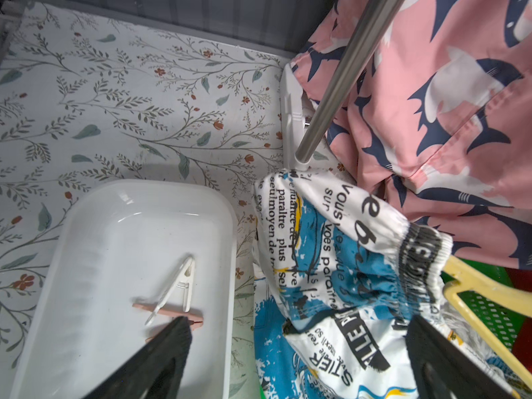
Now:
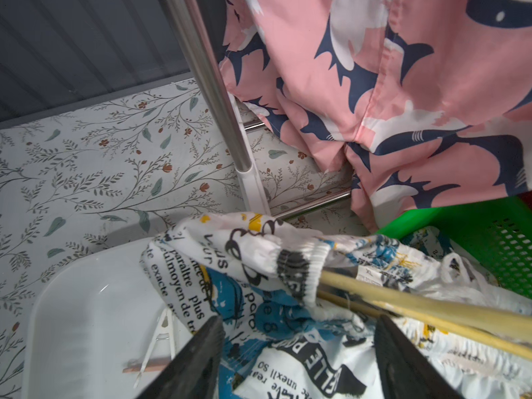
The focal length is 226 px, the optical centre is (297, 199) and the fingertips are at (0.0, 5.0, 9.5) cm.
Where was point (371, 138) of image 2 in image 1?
[422, 182]
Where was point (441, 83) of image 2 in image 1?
[507, 168]
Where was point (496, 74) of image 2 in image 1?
out of view
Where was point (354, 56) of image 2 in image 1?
[439, 113]
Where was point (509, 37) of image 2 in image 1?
out of view
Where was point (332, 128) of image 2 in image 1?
[392, 159]
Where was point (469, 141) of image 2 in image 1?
[497, 216]
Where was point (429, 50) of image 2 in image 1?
[506, 140]
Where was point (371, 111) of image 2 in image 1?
[433, 161]
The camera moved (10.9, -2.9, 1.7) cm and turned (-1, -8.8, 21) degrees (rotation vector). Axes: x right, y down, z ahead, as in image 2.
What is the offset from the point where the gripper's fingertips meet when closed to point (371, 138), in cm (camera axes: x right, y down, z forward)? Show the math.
In image 1: (422, 182)
Lens distortion: small
With the camera's turn undone = (422, 182) rotated by (1, 8.8, -21) degrees = (454, 121)
Shift in x = 454 - 371 = 83 px
Pixels from centre = 454 - 297 = 157 px
Depth = (focal length * move right - pixels from centre * move ahead) / shift = (226 * 10.9 - 157 * 1.7) / 83 = (2463.4 - 266.9) / 83 = 2196.5 / 83 = 26.5 cm
Right of the camera ~ 8.6 cm
Down from the camera ~ -6.6 cm
Offset = (right, down, depth) - fingertips = (8.6, -6.6, 26.5) - (0.0, 5.0, 9.5) = (8.6, -11.6, 17.0) cm
If I closed now, would that point be between the fingertips? no
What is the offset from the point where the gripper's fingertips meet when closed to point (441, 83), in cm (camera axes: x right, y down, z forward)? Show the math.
In image 1: (507, 168)
Lens distortion: small
With the camera's turn undone = (507, 168) rotated by (1, 8.8, -21) degrees = (551, 65)
Shift in x = 551 - 441 = 110 px
Pixels from centre = 551 - 297 = 254 px
Depth = (focal length * move right - pixels from centre * move ahead) / shift = (226 * 10.9 - 254 * 1.7) / 110 = (2463.4 - 431.8) / 110 = 2031.6 / 110 = 18.5 cm
Right of the camera ~ 11.8 cm
Down from the camera ~ -8.8 cm
Offset = (right, down, depth) - fingertips = (11.8, -8.8, 18.5) - (0.0, 5.0, 9.5) = (11.8, -13.8, 9.0) cm
If I closed now, would that point be between the fingertips? no
